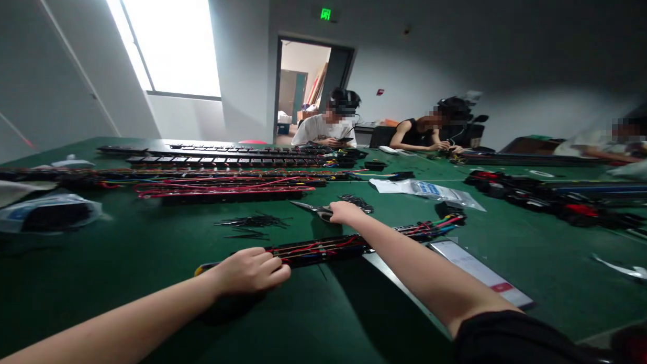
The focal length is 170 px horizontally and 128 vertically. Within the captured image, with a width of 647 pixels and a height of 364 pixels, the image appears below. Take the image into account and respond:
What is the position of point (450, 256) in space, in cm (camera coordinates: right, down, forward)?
(28.5, 22.6, 44.1)

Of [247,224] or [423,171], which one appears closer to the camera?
[247,224]

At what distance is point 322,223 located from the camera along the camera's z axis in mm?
469

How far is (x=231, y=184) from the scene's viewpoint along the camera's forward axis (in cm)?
52.6

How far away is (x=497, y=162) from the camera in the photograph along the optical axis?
1.642 m

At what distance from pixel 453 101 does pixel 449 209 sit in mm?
1265

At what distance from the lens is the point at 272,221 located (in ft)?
1.456

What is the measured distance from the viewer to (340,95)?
1.104m

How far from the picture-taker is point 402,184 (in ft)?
2.633

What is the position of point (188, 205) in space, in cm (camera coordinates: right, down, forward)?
(-39.5, 9.1, 43.6)

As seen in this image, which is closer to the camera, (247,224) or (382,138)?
(247,224)

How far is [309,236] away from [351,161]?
65.7 centimetres

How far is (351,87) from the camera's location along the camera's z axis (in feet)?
9.874

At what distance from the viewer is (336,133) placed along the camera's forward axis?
4.709ft

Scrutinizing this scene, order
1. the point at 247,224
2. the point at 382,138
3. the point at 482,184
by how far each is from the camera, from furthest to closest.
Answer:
the point at 382,138 > the point at 482,184 > the point at 247,224

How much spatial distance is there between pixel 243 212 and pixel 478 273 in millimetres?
561

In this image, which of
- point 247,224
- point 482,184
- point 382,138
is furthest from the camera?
point 382,138

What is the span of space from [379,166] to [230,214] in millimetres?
815

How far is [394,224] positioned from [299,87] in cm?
774.3

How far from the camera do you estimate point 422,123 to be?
167.2cm

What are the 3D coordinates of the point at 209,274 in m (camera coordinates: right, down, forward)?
(-0.162, 0.176, 0.220)

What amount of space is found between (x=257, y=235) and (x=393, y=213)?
0.441m
